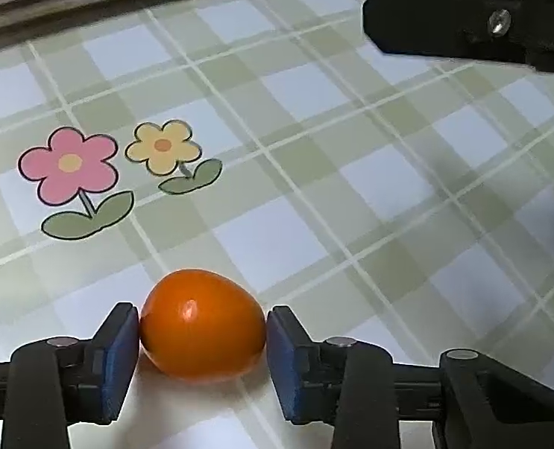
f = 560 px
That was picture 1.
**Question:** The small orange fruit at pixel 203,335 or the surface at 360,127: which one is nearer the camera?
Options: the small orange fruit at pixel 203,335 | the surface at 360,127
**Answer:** the small orange fruit at pixel 203,335

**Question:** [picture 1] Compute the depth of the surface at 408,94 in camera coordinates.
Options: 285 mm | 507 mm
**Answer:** 285 mm

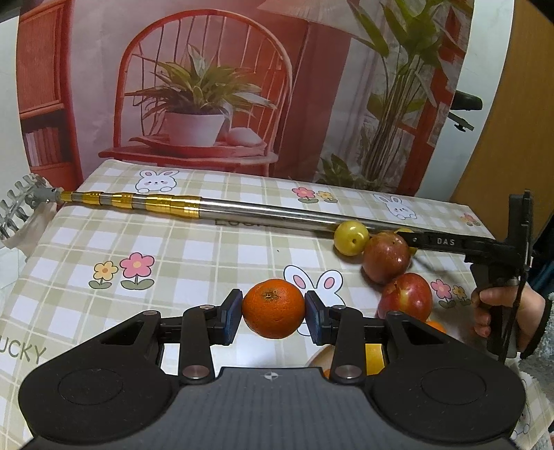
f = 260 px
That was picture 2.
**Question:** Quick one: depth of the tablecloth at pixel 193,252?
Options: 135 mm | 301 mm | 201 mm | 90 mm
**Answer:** 301 mm

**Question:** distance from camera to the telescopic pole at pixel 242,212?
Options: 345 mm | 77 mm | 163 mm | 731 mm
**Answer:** 345 mm

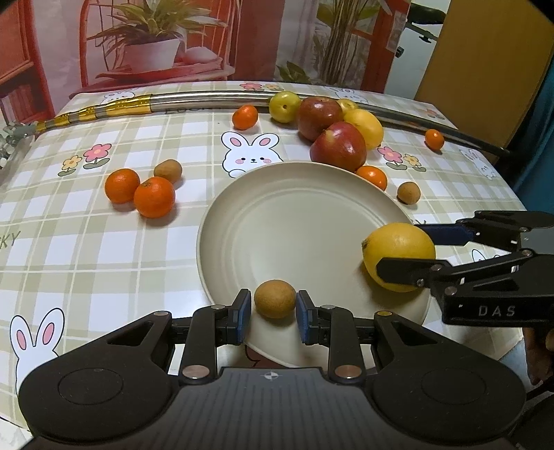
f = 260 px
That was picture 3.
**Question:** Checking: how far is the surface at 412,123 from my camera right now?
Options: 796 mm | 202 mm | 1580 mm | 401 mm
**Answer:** 401 mm

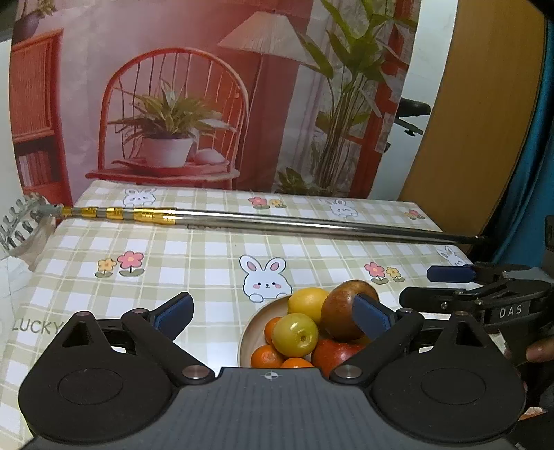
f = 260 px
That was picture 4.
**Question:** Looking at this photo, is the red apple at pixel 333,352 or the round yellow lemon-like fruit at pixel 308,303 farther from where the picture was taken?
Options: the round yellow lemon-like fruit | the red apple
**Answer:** the round yellow lemon-like fruit

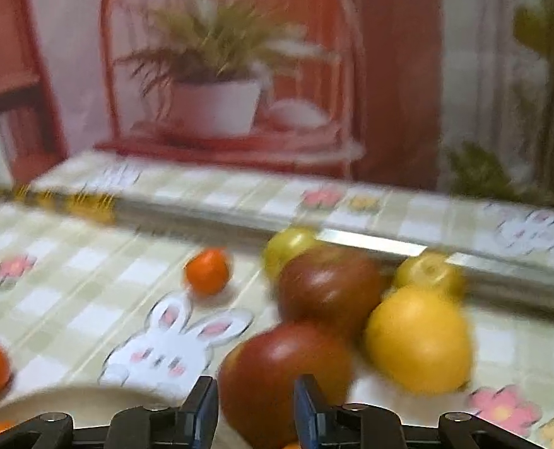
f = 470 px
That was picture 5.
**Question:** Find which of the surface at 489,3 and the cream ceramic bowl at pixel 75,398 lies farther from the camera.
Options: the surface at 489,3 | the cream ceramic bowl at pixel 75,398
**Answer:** the surface at 489,3

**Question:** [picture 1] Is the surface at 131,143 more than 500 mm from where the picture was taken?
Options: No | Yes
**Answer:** No

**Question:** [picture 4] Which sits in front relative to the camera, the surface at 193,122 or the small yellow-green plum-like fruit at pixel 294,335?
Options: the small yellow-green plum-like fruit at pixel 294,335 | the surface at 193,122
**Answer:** the small yellow-green plum-like fruit at pixel 294,335

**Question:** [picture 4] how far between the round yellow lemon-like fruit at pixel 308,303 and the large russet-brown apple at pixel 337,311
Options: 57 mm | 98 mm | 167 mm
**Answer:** 57 mm

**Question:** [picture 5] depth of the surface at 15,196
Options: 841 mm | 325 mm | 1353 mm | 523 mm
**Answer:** 523 mm

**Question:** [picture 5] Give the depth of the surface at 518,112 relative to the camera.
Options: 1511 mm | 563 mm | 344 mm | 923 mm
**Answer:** 563 mm

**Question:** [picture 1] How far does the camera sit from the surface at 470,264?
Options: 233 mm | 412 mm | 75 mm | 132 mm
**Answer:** 233 mm

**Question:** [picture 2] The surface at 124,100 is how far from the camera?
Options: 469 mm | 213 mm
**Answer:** 469 mm

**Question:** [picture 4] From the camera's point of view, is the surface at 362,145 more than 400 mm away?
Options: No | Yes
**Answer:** Yes

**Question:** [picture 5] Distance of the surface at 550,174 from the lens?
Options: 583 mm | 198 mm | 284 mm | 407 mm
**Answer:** 583 mm

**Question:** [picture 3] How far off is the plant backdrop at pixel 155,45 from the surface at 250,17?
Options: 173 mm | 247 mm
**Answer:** 247 mm

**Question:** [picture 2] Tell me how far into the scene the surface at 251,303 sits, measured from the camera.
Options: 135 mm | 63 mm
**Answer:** 135 mm

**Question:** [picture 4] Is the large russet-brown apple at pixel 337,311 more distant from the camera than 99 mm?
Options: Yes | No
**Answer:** Yes

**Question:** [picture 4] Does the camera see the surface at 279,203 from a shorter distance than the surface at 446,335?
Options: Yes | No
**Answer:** No

